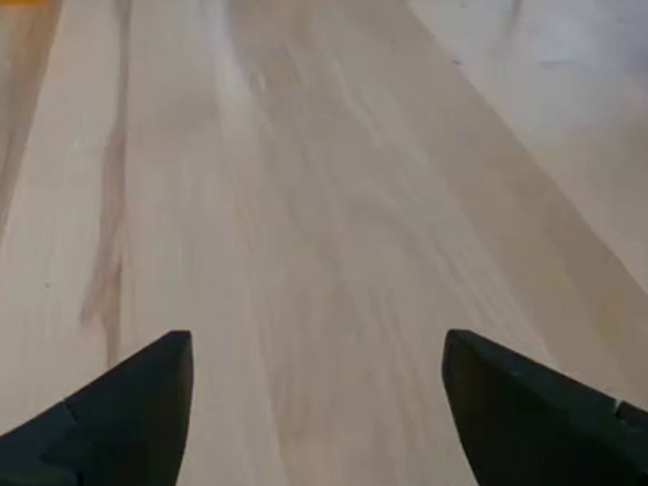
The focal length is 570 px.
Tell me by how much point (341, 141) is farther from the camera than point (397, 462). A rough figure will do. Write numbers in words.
one hundred thirteen millimetres

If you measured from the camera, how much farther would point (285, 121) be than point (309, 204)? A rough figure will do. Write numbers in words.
forty-three millimetres

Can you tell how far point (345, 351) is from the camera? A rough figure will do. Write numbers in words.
one hundred eighty-six millimetres

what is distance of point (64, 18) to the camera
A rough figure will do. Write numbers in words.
three hundred fifty-seven millimetres

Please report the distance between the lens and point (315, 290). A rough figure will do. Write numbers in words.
two hundred four millimetres

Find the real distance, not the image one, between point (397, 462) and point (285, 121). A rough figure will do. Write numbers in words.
one hundred seventy-six millimetres

